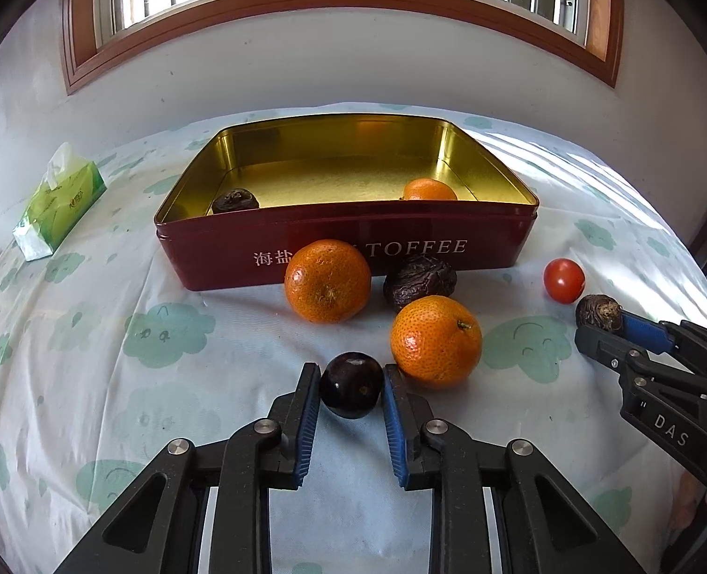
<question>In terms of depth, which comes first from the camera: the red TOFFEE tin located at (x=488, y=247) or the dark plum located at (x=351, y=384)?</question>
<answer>dark plum</answer>
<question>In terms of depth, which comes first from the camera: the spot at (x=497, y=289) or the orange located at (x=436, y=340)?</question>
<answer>orange located at (x=436, y=340)</answer>
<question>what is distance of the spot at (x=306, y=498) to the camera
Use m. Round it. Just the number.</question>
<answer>0.09</answer>
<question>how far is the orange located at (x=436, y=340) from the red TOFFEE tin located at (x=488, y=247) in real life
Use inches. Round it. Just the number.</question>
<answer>4</answer>
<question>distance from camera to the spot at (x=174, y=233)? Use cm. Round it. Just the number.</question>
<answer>13</answer>
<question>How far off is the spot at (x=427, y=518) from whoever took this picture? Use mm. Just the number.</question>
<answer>84</answer>
